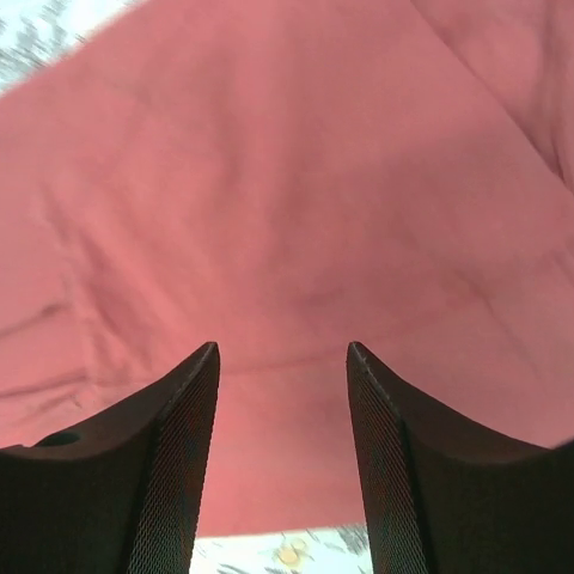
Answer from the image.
the cloth located at (289, 179) forward separation from fingertips along the gripper's axis ... 8.2 centimetres
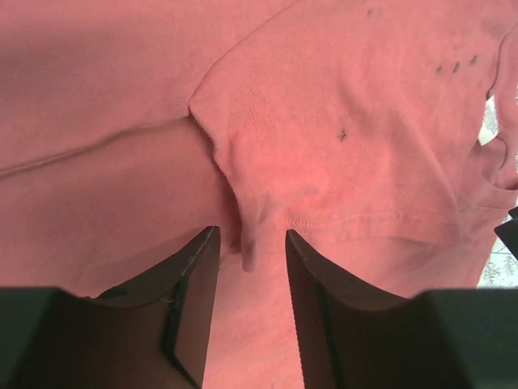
the white label forward separation from fingertips along the gripper's axis ... 10.2 centimetres
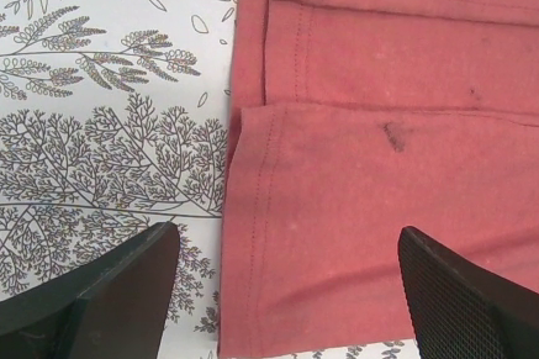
the cloth located at (513, 78) forward separation from fingertips along the gripper's axis ... 10.6 centimetres
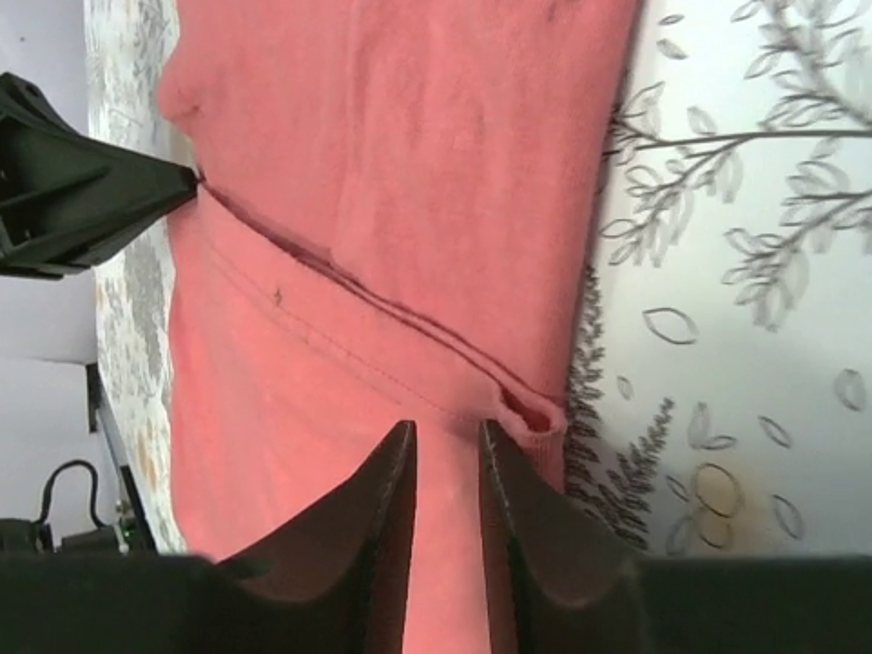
the cloth located at (390, 76) forward separation from fingertips along the gripper's axis ... 7.5 centimetres
